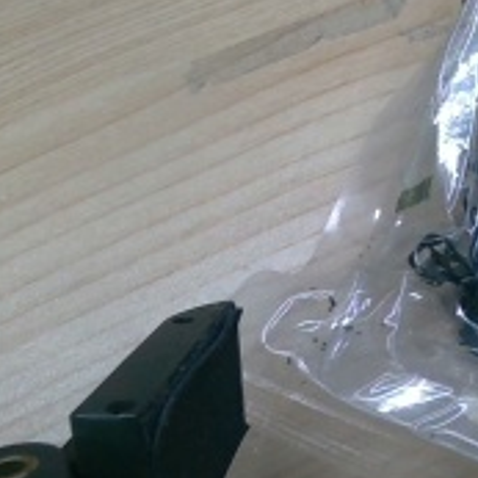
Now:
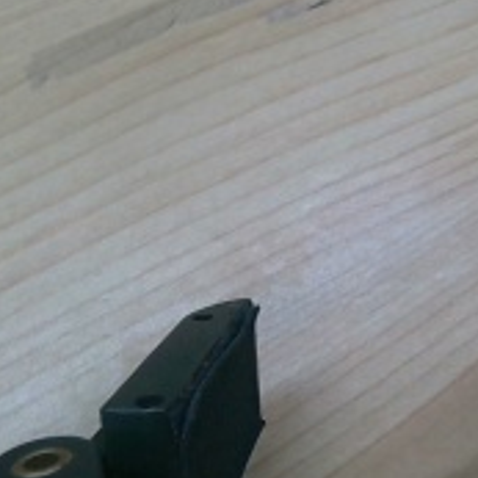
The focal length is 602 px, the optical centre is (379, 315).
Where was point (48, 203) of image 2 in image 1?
[202, 200]
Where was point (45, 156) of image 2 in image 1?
[201, 156]
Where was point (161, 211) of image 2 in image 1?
[305, 214]
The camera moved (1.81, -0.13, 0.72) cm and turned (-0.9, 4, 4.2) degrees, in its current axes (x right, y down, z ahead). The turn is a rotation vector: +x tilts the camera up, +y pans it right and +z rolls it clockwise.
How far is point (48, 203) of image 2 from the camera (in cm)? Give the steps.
Same point in image 1: (202, 200)
Lens distortion: small
Without the rotation = (202, 200) rotated by (0.9, -4, -4.2) degrees = (146, 203)
Parallax in x = 146 − 48 = 98 px
Pixels from centre = 146 − 379 = -233 px
Depth = (focal length × move right − pixels from centre × move ahead) / parallax = (602 × 1.81 − (-233) × 0.72) / 98 = (1089.62 − (-167.76)) / 98 = 1257.38 / 98 = 12.8 cm
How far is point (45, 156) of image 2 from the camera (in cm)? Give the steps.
Same point in image 1: (201, 156)
Lens distortion: small
Without the rotation = (201, 156) rotated by (0.9, -4, -4.2) degrees = (141, 157)
Parallax in x = 141 − 45 = 96 px
Pixels from centre = 141 − 379 = -238 px
Depth = (focal length × move right − pixels from centre × move ahead) / parallax = (602 × 1.81 − (-238) × 0.72) / 96 = (1089.62 − (-171.36)) / 96 = 1260.98 / 96 = 13.1 cm
